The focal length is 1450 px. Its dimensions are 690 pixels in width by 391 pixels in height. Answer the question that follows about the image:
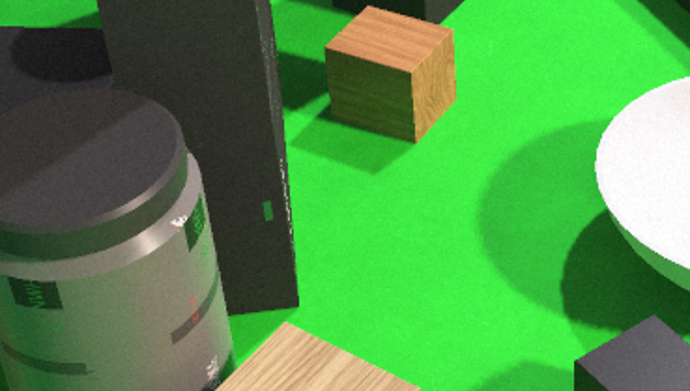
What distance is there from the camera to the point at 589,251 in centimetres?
67.3

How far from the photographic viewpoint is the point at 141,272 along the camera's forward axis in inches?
19.74

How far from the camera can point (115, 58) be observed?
1.859 ft

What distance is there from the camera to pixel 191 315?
0.531 metres

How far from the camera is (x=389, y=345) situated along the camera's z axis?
640 mm

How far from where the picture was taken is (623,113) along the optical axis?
67.4cm

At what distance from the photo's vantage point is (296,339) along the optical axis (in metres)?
0.558

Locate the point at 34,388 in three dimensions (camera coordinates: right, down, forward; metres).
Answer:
(-0.113, 0.070, 0.536)

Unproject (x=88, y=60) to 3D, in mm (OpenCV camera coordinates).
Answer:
(-143, -75, 811)

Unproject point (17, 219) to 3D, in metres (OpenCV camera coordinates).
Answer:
(-0.109, 0.008, 0.488)

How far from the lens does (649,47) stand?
79.2 centimetres

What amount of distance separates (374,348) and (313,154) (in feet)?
0.466

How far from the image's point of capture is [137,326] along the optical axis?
20.23 inches
